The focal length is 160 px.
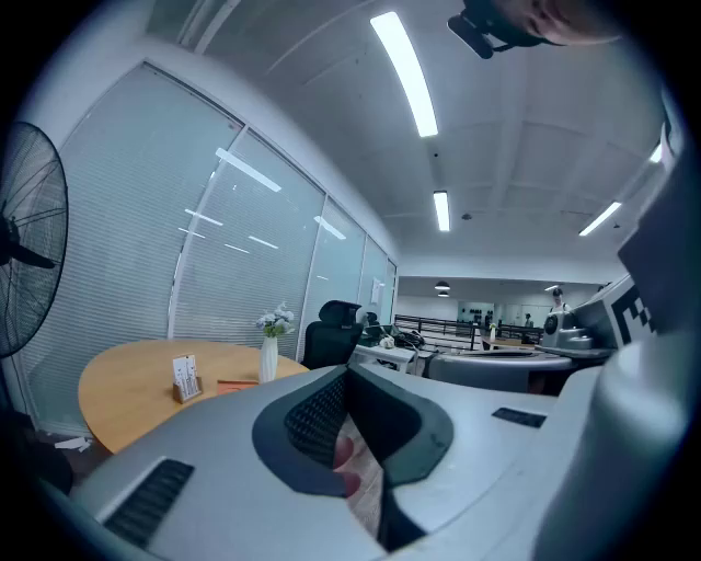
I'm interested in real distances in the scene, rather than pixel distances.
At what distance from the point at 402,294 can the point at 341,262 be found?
3409mm

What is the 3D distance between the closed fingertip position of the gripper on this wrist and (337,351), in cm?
115.8

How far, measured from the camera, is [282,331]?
2.055 ft

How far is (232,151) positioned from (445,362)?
1647 millimetres

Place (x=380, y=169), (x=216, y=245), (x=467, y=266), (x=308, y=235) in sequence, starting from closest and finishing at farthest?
(x=216, y=245), (x=308, y=235), (x=380, y=169), (x=467, y=266)

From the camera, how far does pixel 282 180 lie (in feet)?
4.411

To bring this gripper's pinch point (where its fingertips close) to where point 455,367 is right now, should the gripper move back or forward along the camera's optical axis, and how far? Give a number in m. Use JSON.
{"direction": "back", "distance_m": 0.019}

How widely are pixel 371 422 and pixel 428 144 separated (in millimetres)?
3333

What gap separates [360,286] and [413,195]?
2.242 meters

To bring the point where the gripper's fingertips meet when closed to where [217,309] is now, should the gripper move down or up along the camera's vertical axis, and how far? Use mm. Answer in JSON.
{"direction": "down", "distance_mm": 144}

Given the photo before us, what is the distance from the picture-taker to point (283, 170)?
1343 millimetres

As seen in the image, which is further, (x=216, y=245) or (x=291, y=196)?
(x=291, y=196)

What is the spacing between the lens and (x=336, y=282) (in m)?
2.155

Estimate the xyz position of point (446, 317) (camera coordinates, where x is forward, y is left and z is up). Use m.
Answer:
(4.515, -2.840, -1.092)

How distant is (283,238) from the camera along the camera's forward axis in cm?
141.9

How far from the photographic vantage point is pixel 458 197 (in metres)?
2.943

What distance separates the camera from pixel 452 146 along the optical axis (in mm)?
2022

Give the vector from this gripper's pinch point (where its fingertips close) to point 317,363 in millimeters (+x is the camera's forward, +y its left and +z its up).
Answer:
(963, 251, -523)

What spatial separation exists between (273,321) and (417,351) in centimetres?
158.3

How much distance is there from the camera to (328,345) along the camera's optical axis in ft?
3.606

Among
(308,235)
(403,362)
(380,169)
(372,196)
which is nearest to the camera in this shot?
(403,362)

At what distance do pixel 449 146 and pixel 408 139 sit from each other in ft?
2.408

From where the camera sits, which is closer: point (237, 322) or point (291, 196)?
point (237, 322)

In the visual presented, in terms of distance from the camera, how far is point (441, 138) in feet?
6.421

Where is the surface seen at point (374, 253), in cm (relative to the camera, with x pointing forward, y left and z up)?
(318.0, -43.5, 53.5)

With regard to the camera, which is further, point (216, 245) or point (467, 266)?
point (467, 266)

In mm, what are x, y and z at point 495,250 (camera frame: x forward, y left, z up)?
(3472, -3747, 800)
